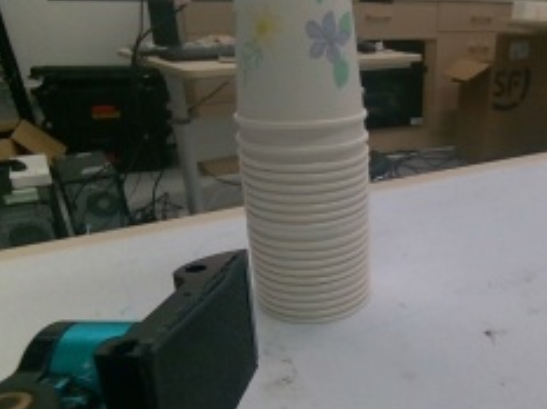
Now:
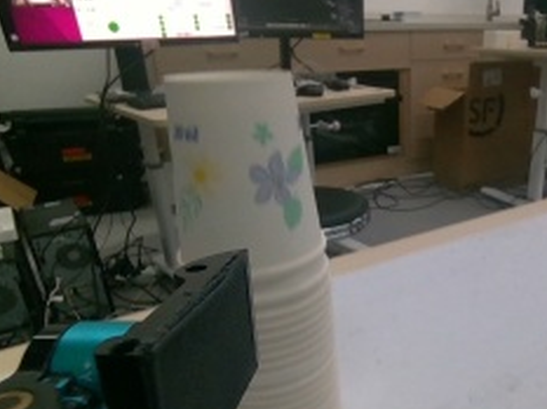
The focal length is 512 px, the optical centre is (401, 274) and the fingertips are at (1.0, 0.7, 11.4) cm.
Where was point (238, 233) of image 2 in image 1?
[292, 89]
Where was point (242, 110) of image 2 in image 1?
out of view
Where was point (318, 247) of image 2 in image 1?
[358, 114]
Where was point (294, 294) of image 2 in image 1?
[336, 150]
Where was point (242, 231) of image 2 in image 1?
[297, 86]
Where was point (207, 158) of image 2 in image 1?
[270, 11]
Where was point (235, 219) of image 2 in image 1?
[291, 73]
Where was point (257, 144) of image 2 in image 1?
[313, 1]
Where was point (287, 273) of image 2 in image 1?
[330, 130]
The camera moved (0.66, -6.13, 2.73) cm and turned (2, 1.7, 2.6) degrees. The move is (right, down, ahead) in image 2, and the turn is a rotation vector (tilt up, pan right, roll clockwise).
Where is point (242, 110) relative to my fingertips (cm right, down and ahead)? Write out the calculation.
Same point in image 1: out of view, so can't triangulate
Depth ≈ 19.9 cm
Right of the camera = (x - centre x) × depth / focal length = (242 - 401) × 19.9 / 512 = -6.2 cm
Down from the camera = (y - centre y) × depth / focal length = (110 - 274) × 19.9 / 512 = -6.4 cm
Offset = (right, down, depth) - fingertips = (-6.2, -6.4, 19.9) - (1.0, 0.7, 11.4) = (-7.2, -7.1, 8.5) cm
Between the fingers? no
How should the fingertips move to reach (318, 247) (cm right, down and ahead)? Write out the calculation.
Same point in image 1: (358, 114)
Lens distortion: small
Corrected for the turn = (358, 114) rotated by (-2, -1.7, -2.6) degrees = (336, 135)
Disparity in y = 135 - 247 = -112 px
Pixels from centre = 135 - 274 = -139 px
Depth = (focal length × move down - pixels from centre × move ahead) / disparity = (512 × (-6.13) - (-139) × 2.73) / (-112) = (-3138.56 - (-379.47)) / (-112) = -2759.09 / (-112) = 24.6 cm
Right of the camera = (x - centre x) × depth / focal length = (318 - 401) × 24.6 / 512 = -4.0 cm
Down from the camera = (y - centre y) × depth / focal length = (247 - 274) × 24.6 / 512 = -1.3 cm
Offset = (right, down, depth) - fingertips = (-4.0, -1.3, 24.6) - (1.0, 0.7, 11.4) = (-5.0, -2.0, 13.2) cm
Between the fingers? no
